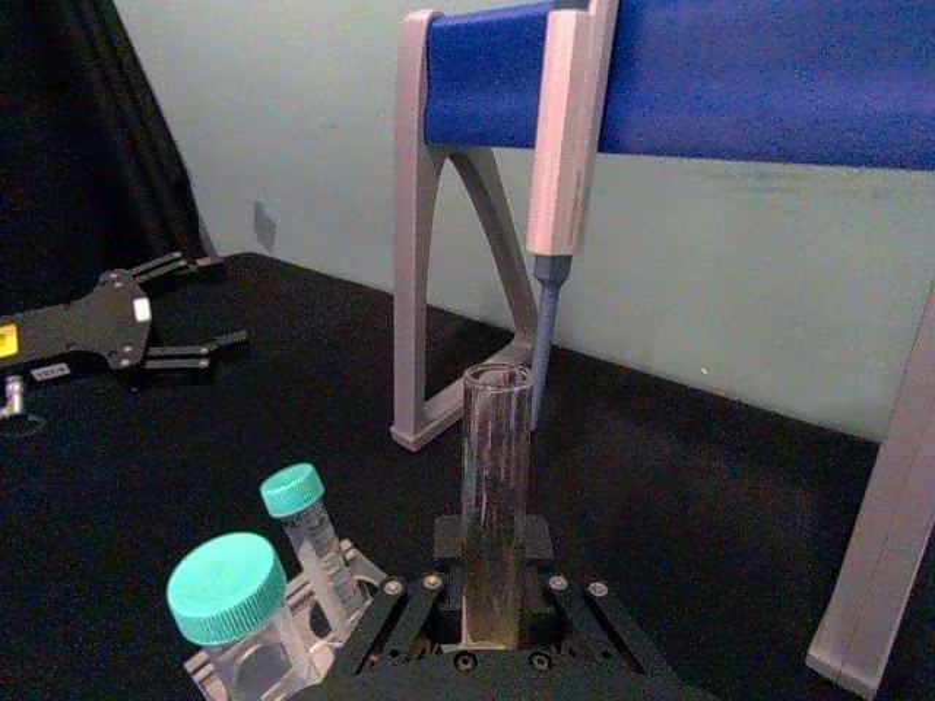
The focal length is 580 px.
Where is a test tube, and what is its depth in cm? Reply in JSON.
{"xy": [482, 590], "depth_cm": 14.1}
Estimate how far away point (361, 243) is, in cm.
67.1
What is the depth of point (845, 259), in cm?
33.1
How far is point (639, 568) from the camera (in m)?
0.306
